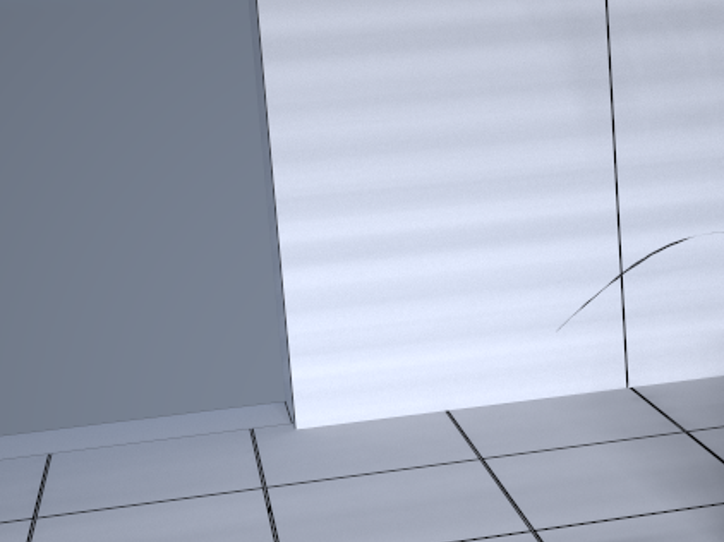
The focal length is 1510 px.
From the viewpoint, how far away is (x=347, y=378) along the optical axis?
4.69 m

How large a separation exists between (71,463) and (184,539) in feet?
2.77

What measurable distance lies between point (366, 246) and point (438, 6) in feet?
2.49

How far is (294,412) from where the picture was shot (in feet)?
15.4

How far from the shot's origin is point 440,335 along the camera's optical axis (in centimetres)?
470

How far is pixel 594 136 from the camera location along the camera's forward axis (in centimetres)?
466

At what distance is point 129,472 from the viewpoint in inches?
174

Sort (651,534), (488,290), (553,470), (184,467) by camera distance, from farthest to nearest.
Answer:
1. (488,290)
2. (184,467)
3. (553,470)
4. (651,534)

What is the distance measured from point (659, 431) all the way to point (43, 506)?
1.73m

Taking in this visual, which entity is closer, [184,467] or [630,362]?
[184,467]

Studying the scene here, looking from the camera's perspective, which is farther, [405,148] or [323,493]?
[405,148]

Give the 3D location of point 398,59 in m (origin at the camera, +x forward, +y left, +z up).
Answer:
(4.54, -0.11, 0.64)

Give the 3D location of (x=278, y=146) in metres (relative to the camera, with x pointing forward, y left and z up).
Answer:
(4.54, 0.24, 0.37)

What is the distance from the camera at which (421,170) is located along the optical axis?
4.61 m

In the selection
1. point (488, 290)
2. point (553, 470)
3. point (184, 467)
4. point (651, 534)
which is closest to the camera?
point (651, 534)

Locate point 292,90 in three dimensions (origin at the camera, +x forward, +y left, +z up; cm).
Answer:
(451, 20, 54)

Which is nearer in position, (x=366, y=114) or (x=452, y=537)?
(x=452, y=537)

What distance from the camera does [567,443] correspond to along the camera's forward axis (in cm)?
430

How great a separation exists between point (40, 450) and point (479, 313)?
1.41m

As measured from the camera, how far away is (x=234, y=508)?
4.02m

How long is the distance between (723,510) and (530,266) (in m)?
1.26

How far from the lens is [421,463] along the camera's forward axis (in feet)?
13.9

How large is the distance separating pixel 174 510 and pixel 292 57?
1367 millimetres
